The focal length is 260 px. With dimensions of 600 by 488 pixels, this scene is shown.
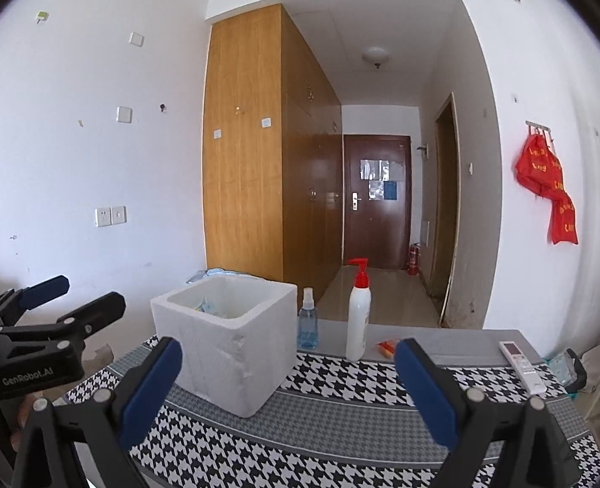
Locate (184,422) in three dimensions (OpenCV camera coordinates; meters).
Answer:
(-0.167, 0.258, 0.283)

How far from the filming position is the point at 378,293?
9.322 ft

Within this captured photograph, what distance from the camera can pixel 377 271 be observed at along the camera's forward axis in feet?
12.023

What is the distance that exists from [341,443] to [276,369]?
6.19 inches

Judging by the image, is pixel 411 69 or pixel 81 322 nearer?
pixel 81 322

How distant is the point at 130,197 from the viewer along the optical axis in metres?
1.104

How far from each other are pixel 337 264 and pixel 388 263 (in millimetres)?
858

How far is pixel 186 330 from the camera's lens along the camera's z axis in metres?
0.313

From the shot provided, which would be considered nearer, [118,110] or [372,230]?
[118,110]

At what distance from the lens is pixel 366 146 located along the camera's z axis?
142.67 inches

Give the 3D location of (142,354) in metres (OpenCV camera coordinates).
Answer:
(-0.333, 0.229, 0.438)

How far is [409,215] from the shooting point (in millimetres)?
3601

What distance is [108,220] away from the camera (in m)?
0.978

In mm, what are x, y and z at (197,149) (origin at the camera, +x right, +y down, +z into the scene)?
(-680, -649, 1580)

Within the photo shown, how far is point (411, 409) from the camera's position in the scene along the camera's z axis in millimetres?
314

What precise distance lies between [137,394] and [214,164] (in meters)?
1.742

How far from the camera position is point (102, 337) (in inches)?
36.33

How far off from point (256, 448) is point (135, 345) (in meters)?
1.231

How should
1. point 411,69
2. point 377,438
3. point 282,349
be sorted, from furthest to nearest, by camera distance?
point 411,69
point 282,349
point 377,438

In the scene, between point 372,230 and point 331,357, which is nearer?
point 331,357

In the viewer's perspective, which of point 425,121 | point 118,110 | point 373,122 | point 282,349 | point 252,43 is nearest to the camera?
point 282,349

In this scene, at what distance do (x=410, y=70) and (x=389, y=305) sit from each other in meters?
2.591

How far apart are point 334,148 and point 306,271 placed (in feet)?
5.697
